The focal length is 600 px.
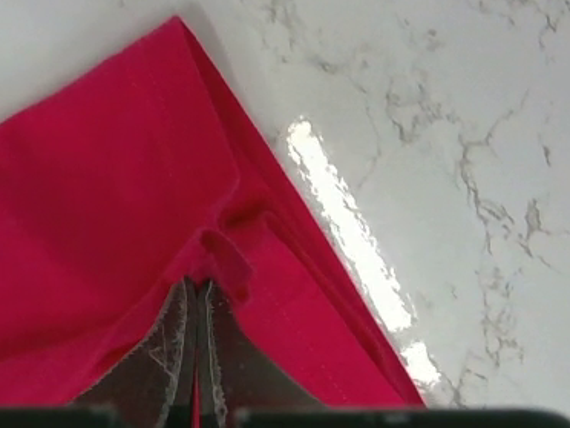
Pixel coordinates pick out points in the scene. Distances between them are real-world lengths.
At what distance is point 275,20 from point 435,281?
10.5cm

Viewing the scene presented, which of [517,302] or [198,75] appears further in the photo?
[517,302]

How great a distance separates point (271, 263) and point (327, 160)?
39 millimetres

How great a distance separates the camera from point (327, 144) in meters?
0.204

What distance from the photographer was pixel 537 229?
216 mm

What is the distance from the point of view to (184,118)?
192 mm

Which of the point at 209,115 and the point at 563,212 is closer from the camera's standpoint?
the point at 209,115

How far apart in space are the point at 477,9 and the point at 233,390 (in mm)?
162

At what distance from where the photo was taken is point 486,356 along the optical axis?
0.224m

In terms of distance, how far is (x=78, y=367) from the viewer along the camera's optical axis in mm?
199

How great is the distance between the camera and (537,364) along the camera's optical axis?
0.226 metres

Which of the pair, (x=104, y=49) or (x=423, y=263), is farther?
(x=423, y=263)

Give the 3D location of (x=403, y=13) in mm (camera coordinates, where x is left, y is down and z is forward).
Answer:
(-37, -64, 197)

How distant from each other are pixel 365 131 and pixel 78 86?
3.78 inches

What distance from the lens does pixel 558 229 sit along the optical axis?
217mm

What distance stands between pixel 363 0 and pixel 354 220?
72 millimetres

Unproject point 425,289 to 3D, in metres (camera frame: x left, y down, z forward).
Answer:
(-0.048, 0.026, 0.217)

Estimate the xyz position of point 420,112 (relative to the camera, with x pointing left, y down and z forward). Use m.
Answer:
(-0.044, -0.033, 0.204)

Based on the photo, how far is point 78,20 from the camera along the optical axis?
0.189 meters

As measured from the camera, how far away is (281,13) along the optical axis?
194 mm

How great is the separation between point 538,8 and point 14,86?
6.77 inches
